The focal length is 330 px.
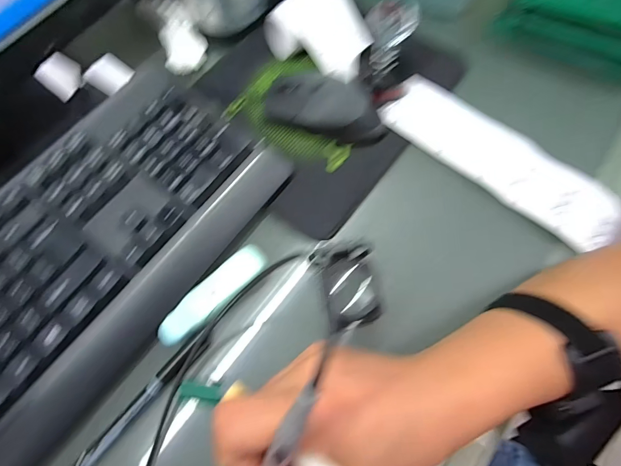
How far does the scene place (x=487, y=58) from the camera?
1.176 feet

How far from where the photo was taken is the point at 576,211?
26.7cm

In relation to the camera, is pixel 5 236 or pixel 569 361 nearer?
pixel 569 361

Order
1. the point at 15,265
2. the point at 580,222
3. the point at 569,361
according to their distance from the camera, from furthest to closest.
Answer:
the point at 580,222, the point at 15,265, the point at 569,361

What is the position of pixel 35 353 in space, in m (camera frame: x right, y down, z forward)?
(-0.182, 0.080, 0.221)

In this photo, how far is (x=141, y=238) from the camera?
0.250 m

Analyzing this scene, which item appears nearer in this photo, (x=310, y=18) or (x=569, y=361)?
(x=569, y=361)

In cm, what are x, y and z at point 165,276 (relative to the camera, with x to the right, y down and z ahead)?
(-11.4, 3.4, 26.3)

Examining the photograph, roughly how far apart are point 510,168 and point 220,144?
0.247m

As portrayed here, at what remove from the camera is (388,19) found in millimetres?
290

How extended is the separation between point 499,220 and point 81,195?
337 mm

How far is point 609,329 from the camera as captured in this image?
183 millimetres

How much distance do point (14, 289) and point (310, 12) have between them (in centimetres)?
33.1

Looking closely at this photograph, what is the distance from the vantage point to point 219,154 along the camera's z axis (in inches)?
10.78

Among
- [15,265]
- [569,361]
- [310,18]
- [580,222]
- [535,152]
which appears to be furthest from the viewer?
[310,18]

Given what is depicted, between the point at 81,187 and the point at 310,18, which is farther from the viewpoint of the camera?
the point at 310,18

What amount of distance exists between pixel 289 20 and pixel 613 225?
333 mm

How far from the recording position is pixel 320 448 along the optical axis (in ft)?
0.440

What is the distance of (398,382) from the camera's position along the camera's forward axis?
161mm

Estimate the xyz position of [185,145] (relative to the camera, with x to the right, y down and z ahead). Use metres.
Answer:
(-0.101, -0.070, 0.276)

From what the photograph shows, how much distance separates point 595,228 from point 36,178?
1.439 ft

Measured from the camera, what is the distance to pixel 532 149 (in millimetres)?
292

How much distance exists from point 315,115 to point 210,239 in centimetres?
13.9
